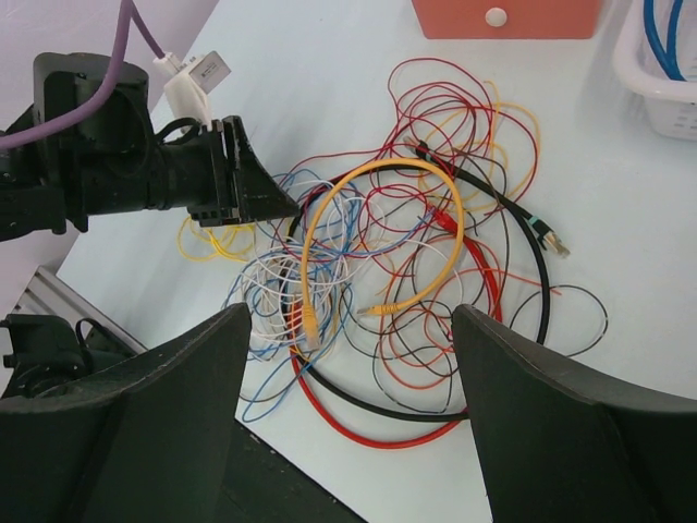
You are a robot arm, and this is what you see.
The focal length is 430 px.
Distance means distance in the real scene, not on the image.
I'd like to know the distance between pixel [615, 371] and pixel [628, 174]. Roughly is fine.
168 mm
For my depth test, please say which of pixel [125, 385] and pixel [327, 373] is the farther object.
Pixel [327, 373]
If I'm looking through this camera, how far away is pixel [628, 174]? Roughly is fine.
363 mm
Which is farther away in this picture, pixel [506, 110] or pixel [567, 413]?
Pixel [506, 110]
